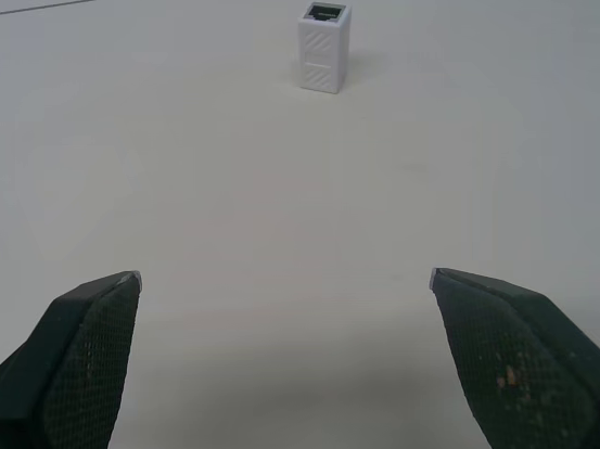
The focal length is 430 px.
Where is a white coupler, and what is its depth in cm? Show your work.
Position in the image: (323, 48)
Endpoints: (298, 46), (347, 49)
Span in the image = sqrt((347 - 298)**2 + (49 - 46)**2) = 49 px
True span ~ 2.3 cm
Distance = focal length * true span / span in the image = 430 * 2.3 / 49 = 20.2 cm
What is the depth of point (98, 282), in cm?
8.9
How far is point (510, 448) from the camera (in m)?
0.071
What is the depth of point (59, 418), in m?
0.061
